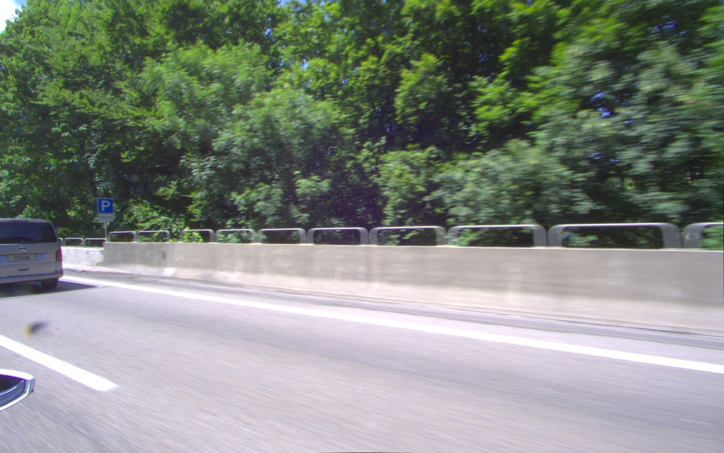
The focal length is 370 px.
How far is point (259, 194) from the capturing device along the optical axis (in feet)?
49.1

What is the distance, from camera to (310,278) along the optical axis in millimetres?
9376

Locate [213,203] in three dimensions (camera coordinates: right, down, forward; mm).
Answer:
(-9580, -1874, 23906)

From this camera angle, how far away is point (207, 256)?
1167cm

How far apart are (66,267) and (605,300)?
41.8 feet

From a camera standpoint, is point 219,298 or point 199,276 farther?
point 199,276

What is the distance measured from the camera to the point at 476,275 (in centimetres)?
724

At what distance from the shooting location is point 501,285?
6.97m

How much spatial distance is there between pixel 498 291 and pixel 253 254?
6708mm

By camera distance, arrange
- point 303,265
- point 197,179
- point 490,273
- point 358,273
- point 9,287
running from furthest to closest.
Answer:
point 197,179, point 9,287, point 303,265, point 358,273, point 490,273

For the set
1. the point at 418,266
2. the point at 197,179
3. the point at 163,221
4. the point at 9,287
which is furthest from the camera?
the point at 163,221

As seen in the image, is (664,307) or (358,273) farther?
(358,273)

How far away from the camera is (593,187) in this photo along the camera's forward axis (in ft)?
33.7

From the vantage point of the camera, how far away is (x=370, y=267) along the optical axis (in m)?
8.50

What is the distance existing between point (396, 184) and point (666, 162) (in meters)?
9.74

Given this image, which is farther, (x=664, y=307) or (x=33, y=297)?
(x=33, y=297)

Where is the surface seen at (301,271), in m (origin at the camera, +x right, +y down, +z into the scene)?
(-1.58, 0.94, 9.56)

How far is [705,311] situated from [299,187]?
1418 cm

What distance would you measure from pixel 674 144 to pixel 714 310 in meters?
6.09

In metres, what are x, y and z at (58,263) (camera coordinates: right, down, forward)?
(-8.21, 0.77, 9.99)

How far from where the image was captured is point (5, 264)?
9.11 m

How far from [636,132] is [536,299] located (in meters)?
6.44

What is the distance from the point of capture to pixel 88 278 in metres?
12.8
